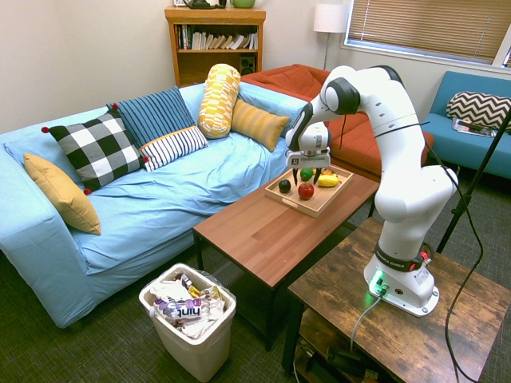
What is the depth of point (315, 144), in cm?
125.2
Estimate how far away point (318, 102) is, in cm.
108.2
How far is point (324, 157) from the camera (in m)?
1.419
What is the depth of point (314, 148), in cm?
126.5
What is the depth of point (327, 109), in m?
1.060
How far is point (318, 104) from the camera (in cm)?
108.2
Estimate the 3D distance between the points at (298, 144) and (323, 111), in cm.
19.5
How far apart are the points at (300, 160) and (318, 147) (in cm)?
17.2
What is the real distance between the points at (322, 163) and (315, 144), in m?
0.206
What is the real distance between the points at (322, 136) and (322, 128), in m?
0.043
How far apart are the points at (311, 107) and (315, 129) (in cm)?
17.5
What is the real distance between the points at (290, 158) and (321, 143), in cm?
19.4
